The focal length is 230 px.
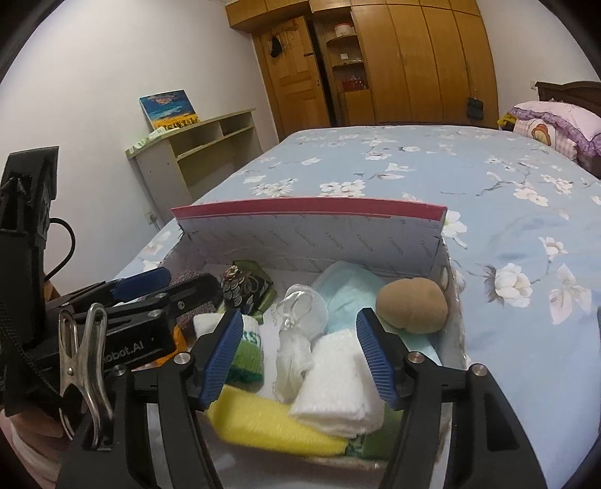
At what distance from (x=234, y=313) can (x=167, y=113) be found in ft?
6.095

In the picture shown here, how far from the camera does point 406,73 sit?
1.771 meters

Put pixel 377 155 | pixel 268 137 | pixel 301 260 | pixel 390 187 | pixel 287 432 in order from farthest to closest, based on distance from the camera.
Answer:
1. pixel 268 137
2. pixel 377 155
3. pixel 390 187
4. pixel 301 260
5. pixel 287 432

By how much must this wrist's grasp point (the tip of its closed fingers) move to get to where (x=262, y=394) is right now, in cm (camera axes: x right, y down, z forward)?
(-3.1, 7.3, 2.5)

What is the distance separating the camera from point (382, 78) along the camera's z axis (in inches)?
75.30

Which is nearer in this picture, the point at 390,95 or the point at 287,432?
the point at 287,432

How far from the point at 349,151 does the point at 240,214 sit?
20.90 inches

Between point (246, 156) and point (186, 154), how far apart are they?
0.955 m

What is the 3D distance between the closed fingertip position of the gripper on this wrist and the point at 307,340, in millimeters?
24

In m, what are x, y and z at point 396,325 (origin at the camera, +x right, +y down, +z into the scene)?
(0.067, 0.051, 0.148)

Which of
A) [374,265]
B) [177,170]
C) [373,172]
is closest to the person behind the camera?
[374,265]

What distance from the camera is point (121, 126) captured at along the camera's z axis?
98.5 centimetres

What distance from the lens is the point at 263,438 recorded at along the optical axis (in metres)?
0.078

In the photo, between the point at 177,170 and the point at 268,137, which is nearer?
the point at 177,170

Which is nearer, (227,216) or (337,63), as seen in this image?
(227,216)

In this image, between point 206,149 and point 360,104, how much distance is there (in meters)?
1.851

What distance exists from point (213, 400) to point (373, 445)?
3.52 inches

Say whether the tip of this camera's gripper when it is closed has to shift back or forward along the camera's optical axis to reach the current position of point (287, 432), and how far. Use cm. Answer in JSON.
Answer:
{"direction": "back", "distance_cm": 4.6}

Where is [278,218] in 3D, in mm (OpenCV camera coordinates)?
(-20, -30, 204)

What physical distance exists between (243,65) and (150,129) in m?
1.811

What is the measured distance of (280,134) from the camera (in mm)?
3170

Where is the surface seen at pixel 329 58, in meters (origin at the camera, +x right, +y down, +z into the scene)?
(0.376, -2.550, 2.235)

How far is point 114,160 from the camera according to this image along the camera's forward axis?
1.002 metres

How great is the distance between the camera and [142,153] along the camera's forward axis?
108.9 centimetres

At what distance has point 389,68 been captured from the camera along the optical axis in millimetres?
1805

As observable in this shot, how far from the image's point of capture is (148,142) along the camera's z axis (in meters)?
1.026

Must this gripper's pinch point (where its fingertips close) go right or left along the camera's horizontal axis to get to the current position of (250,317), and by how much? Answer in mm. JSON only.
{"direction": "left", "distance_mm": 43}
